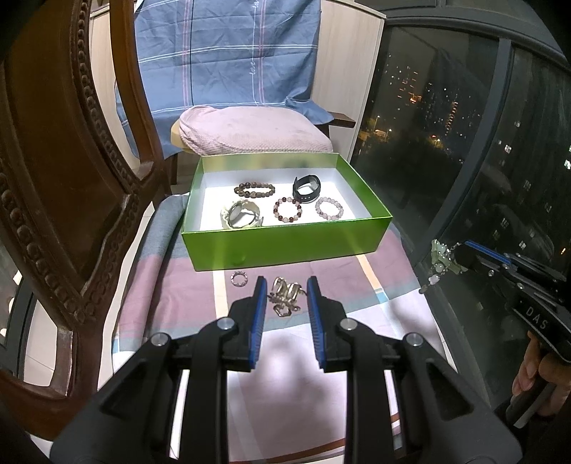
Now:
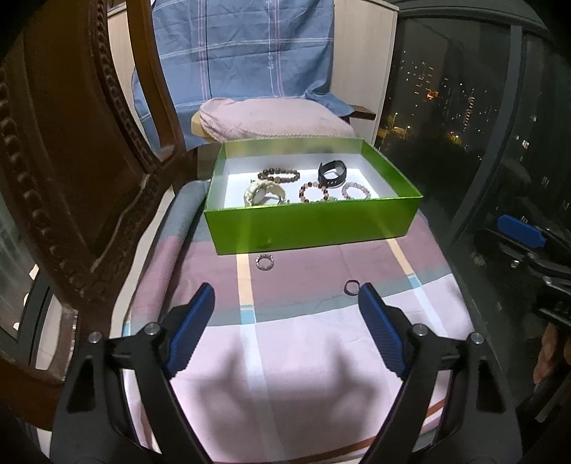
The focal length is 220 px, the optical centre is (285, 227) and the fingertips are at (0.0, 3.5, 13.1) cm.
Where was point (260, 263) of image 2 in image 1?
[235, 279]
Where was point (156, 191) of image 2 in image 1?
[137, 211]
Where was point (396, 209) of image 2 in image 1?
[366, 226]
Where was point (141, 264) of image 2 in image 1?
[124, 283]
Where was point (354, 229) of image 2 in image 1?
[324, 246]
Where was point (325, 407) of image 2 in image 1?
[295, 412]
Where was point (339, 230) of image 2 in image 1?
[310, 248]
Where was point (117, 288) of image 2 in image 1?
[105, 308]
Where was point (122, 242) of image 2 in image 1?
[107, 264]
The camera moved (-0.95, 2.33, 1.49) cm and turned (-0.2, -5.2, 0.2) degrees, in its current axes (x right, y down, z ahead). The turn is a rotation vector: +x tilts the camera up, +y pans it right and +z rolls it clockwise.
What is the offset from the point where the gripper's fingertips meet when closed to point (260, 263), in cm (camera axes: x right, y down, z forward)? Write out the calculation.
Same point in image 1: (235, 279)
Lens distortion: too large to triangulate
Depth ≈ 26.3 cm
Right of the camera = (x − centre x) × depth ÷ focal length = (260 − 285) × 26.3 ÷ 220 = -3.0 cm
Down from the camera = (y − centre y) × depth ÷ focal length = (263 − 227) × 26.3 ÷ 220 = 4.3 cm
Offset = (right, down, depth) − fingertips = (-3.0, 4.3, 26.3) − (0.0, 3.5, 13.1) = (-3.0, 0.8, 13.2) cm
Between the fingers? no
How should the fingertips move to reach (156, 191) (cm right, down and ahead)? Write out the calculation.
Same point in image 1: (137, 211)
Lens distortion: too large to triangulate
Depth ≈ 24.0 cm
Right of the camera ≈ -16.2 cm
Down from the camera ≈ -4.5 cm
Offset = (right, down, depth) − fingertips = (-16.2, -4.5, 24.0) − (0.0, 3.5, 13.1) = (-16.2, -8.0, 10.9) cm
Between the fingers? no
